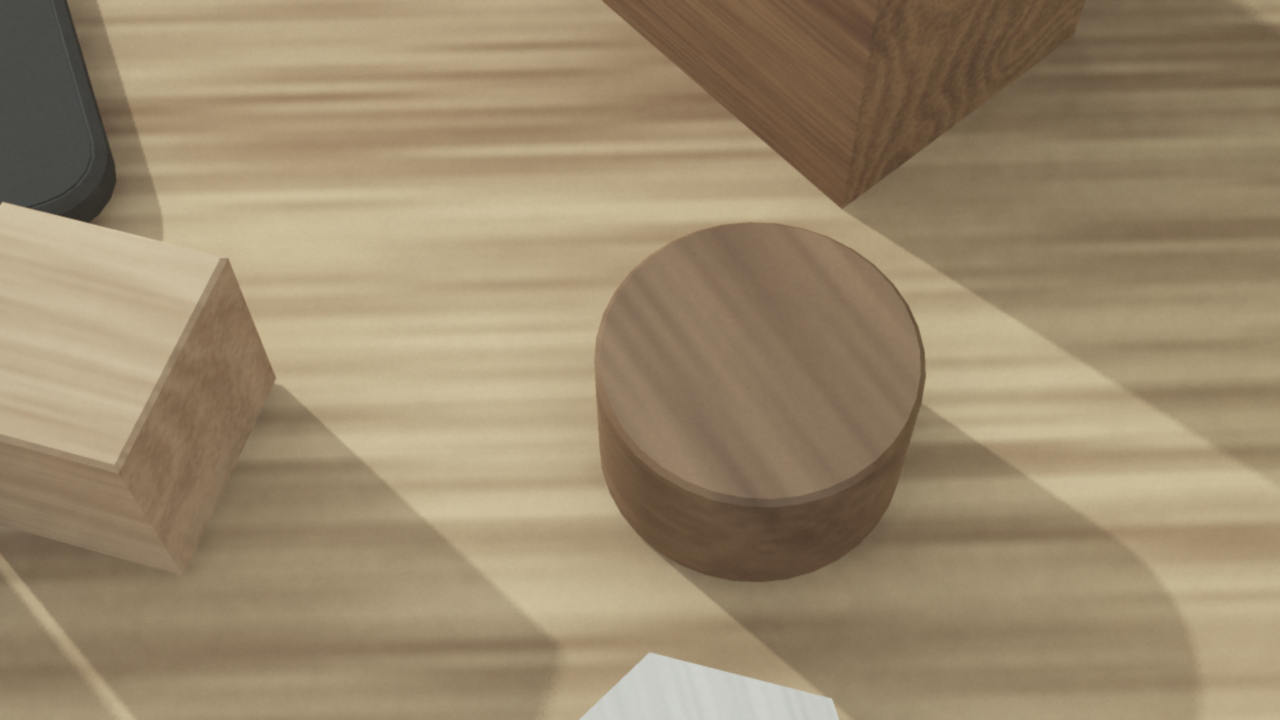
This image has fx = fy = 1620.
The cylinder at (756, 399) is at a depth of 21 cm.
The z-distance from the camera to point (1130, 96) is 26 cm.
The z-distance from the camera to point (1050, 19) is 26 cm.
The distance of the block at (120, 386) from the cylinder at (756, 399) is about 8 cm.
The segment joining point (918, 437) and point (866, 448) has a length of 3 cm.
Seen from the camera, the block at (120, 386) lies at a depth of 20 cm.
